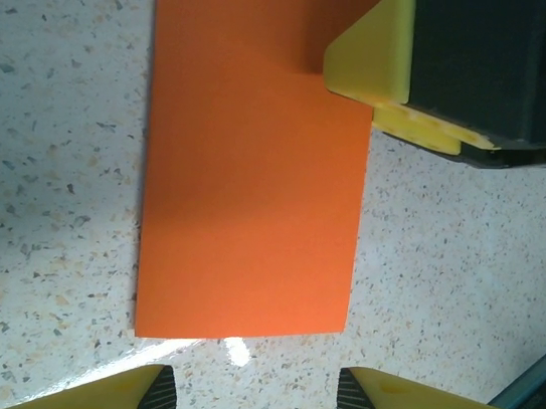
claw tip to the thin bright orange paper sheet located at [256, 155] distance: 10 cm.
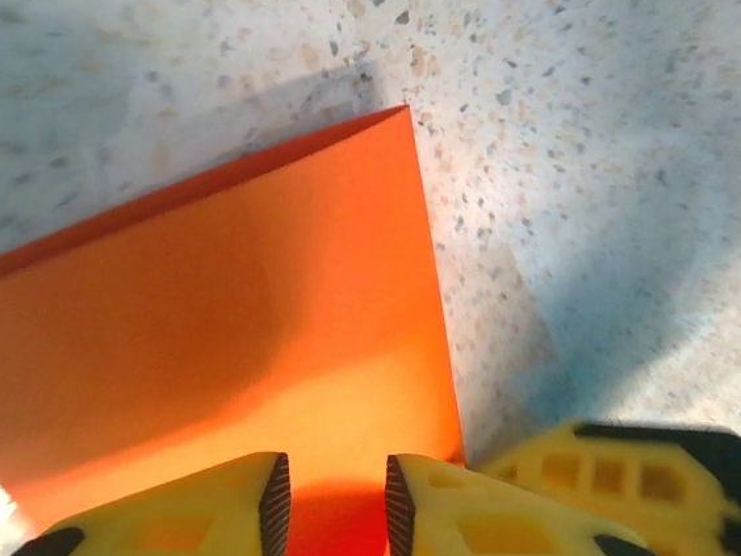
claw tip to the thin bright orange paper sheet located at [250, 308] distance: 3 cm.
